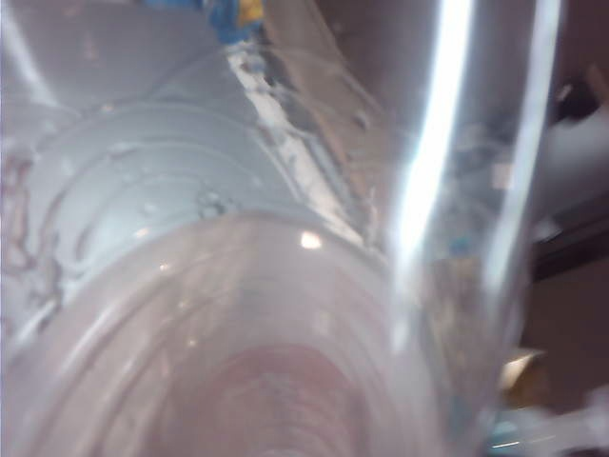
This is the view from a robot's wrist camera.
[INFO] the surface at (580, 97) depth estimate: 44.8 cm
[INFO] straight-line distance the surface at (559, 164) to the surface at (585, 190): 4.1 cm
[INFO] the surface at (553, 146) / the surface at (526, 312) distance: 21.1 cm
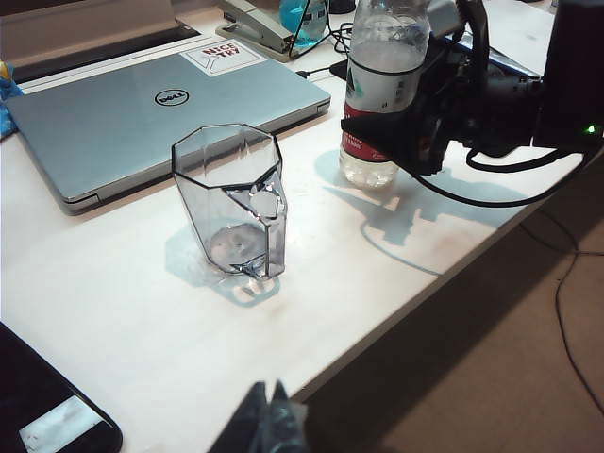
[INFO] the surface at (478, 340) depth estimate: 116.3 cm
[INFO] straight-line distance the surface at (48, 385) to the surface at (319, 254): 21.8 cm
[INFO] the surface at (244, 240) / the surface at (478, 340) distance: 103.2 cm
